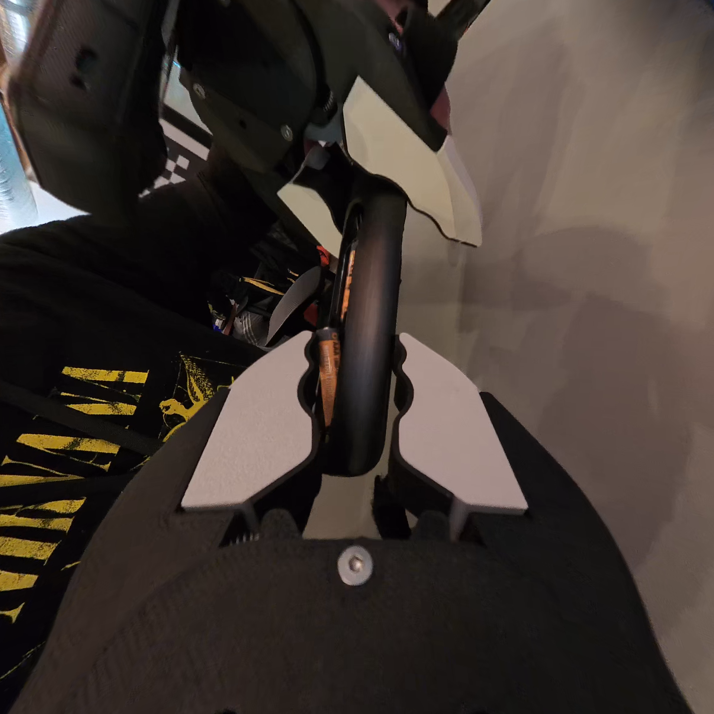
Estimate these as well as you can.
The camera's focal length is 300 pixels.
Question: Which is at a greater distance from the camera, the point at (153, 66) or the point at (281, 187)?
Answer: The point at (281, 187).

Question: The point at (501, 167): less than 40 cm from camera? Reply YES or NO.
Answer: YES.

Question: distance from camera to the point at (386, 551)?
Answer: ~5 cm.

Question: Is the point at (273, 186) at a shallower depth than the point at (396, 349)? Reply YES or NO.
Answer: NO.

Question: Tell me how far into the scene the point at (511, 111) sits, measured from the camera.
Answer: ~26 cm.

